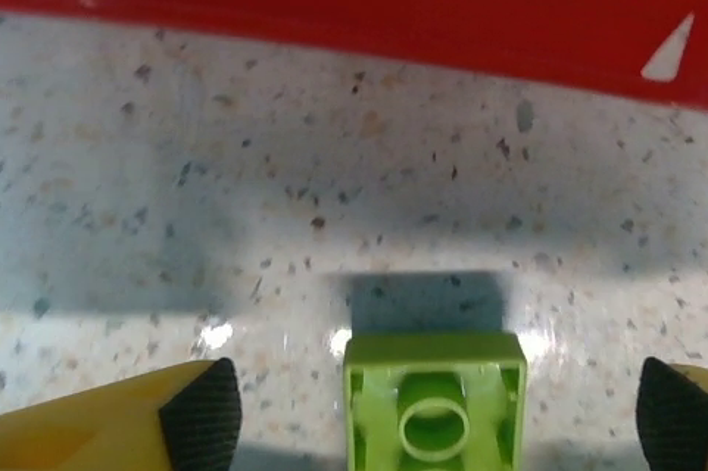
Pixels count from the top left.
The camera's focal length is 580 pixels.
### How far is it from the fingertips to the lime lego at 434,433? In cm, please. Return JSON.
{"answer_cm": 1.7}

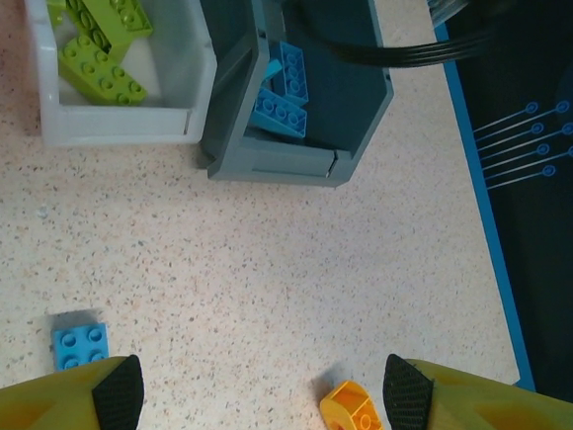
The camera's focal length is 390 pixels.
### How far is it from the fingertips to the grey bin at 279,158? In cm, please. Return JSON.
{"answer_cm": 26.1}

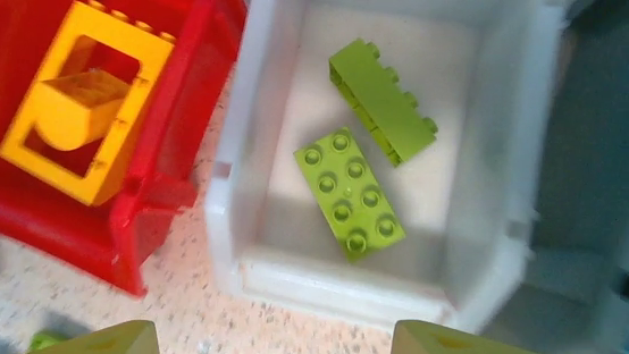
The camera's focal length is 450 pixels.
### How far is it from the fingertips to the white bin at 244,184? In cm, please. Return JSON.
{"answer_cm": 10.6}

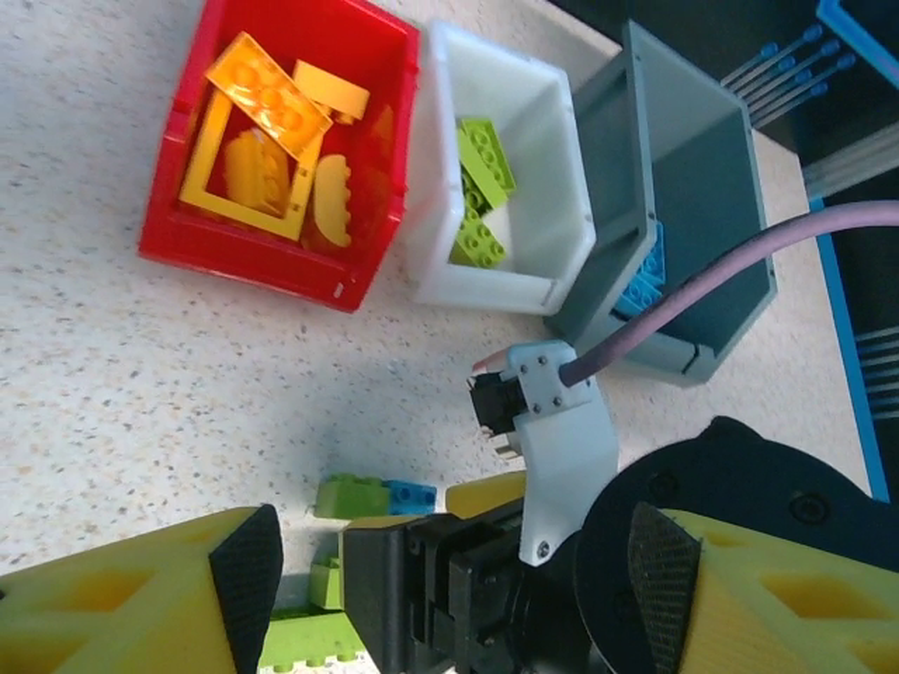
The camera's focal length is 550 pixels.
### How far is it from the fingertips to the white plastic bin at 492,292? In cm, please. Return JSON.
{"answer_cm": 29.0}

